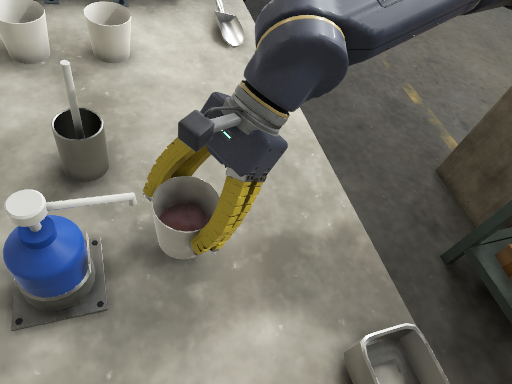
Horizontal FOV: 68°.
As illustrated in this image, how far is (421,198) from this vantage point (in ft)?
6.079

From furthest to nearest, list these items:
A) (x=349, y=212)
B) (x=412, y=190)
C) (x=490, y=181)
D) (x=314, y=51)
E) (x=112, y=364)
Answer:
(x=412, y=190) → (x=490, y=181) → (x=349, y=212) → (x=112, y=364) → (x=314, y=51)

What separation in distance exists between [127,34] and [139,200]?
1.110 ft

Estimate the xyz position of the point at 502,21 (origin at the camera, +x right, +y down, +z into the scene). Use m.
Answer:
(2.235, -1.546, 3.437)

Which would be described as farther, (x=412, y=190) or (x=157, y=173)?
(x=412, y=190)

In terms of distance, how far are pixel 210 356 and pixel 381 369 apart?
214 mm

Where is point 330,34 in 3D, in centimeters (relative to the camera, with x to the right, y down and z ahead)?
(6.6, -14.0, 33.6)

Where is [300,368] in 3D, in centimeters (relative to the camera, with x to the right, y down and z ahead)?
(5.4, 21.3, 45.8)

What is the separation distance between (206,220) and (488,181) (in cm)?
165.7

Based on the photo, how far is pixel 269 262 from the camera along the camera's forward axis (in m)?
0.536

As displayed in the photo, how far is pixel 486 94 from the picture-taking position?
2590mm

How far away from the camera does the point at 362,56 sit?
0.395 meters

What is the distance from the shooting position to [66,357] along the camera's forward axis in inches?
16.29

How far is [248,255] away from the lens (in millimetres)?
536

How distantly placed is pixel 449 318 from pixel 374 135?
39.35 inches

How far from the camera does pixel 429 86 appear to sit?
2496 mm

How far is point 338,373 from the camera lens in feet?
1.523

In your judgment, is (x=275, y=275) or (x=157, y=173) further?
(x=275, y=275)

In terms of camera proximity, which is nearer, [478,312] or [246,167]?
[246,167]

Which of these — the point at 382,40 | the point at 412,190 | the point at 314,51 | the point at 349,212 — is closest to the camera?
the point at 314,51

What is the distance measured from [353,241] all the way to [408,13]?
0.330m

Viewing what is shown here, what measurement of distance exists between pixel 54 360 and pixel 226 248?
23.9 centimetres

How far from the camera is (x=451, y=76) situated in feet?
8.651
